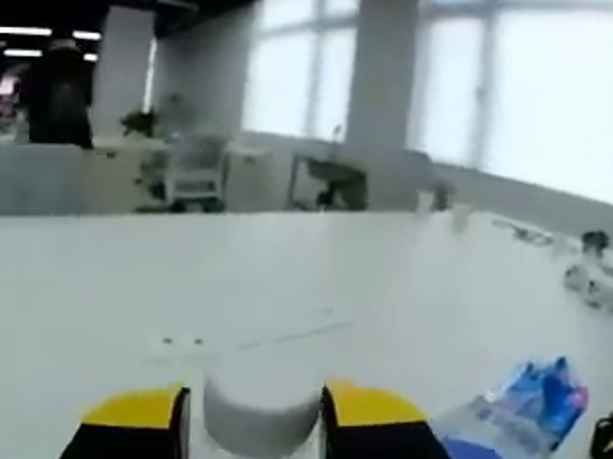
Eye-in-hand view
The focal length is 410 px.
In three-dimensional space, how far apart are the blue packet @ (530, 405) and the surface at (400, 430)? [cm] It's about 34.3 centimetres.
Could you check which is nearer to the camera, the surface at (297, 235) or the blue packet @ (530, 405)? Pretty sure it's the blue packet @ (530, 405).
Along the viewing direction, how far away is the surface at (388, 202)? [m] Looks like 1.581 metres.
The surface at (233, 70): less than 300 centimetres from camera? Nope
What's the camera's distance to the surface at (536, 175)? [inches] Maybe 86.6 inches.
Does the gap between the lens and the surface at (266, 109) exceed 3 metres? Yep
